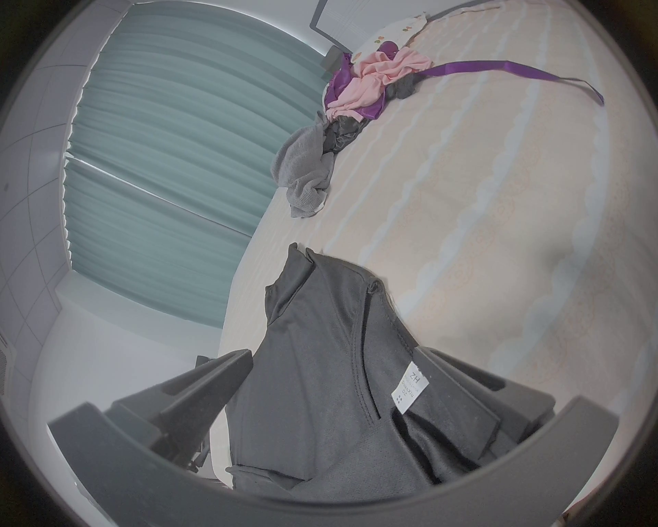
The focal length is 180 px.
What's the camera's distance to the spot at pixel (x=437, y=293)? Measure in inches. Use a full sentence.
The spot at pixel (x=437, y=293) appears at a camera distance of 4.5 inches.

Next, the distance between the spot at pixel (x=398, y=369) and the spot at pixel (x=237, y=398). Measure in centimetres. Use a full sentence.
The spot at pixel (x=237, y=398) lies at a distance from the spot at pixel (x=398, y=369) of about 45.6 centimetres.

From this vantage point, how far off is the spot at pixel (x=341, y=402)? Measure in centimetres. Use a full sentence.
In this image, the depth of the spot at pixel (x=341, y=402) is roughly 13.7 centimetres.

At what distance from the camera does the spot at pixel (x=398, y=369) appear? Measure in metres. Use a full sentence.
The spot at pixel (x=398, y=369) lies at roughly 0.114 metres from the camera.

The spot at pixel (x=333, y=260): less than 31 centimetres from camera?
Yep

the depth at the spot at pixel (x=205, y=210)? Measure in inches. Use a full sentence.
From the lens, the spot at pixel (x=205, y=210) is about 56.3 inches away.

